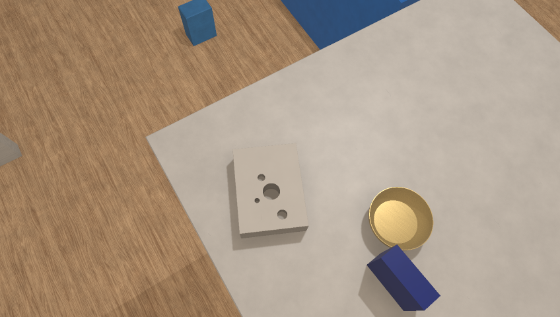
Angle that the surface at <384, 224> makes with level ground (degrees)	0
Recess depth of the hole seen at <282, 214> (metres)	0.016
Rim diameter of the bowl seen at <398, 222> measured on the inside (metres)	0.118
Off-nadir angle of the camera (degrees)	22
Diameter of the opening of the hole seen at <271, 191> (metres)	0.033
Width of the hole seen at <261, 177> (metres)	0.015
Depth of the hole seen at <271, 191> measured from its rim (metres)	0.035
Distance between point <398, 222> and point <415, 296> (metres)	0.166
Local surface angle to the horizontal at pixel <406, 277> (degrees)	0
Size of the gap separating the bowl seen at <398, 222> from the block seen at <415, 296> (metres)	0.008
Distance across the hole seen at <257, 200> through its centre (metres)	0.010
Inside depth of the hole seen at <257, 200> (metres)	0.019
